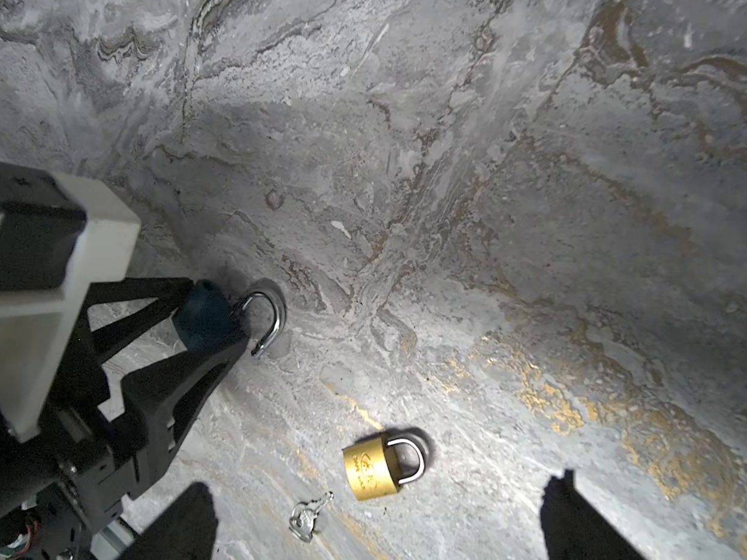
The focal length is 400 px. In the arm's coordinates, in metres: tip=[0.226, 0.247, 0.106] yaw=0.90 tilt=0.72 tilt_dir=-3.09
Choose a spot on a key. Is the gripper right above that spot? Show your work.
Key: at (307, 517)
Where the gripper would land: (483, 406)
Gap right in the picture: about -0.098 m
Gap up in the picture: about -0.069 m
Picture right, in the arm's axes = (cos(yaw), sin(yaw)) = (cos(0.90), sin(0.90)) = (0.622, 0.783)
Picture up, in the arm's axes = (-sin(yaw), cos(yaw)) = (-0.783, 0.622)
Move = gap right * picture right + gap up * picture up = -0.098 * (0.622, 0.783) + (-0.069) * (-0.783, 0.622) = (-0.007, -0.120) m
Goal = tip + move = (0.226, 0.247) + (-0.007, -0.120) = (0.219, 0.127) m
Length of the move = sqrt((-0.007)^2 + (-0.120)^2) = 0.120 m
Lined up (within 0.02 m)? 0.120 >= 0.02, so no
